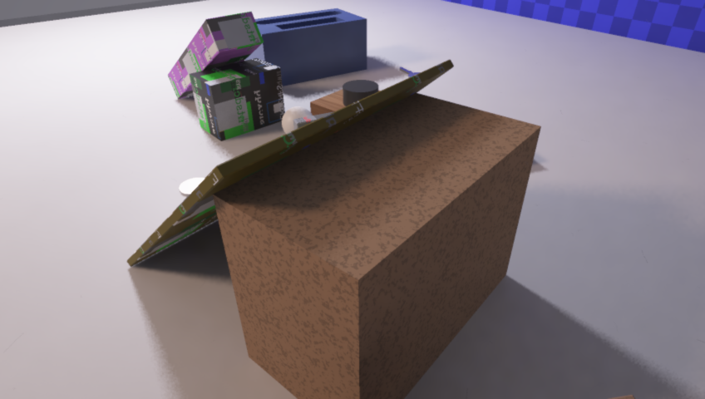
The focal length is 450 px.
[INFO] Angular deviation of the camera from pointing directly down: 56 degrees
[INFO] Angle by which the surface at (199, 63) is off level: 90 degrees
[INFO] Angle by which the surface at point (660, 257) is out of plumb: 90 degrees
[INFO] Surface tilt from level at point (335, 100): 0 degrees
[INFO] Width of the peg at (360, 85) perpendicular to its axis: 3 centimeters
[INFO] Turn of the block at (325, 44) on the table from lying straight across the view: 30 degrees
